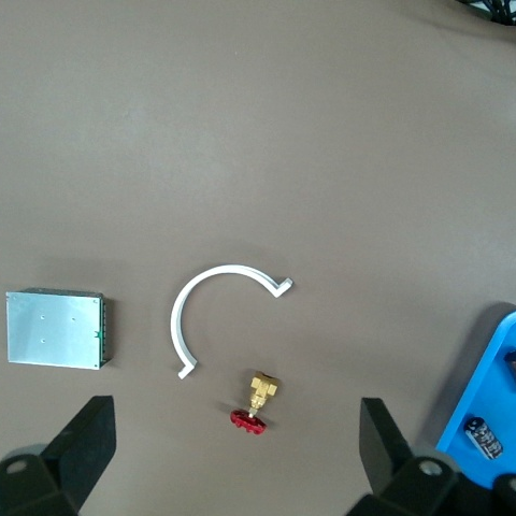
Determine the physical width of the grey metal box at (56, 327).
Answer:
0.134 m
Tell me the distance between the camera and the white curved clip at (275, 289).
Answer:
0.544 m
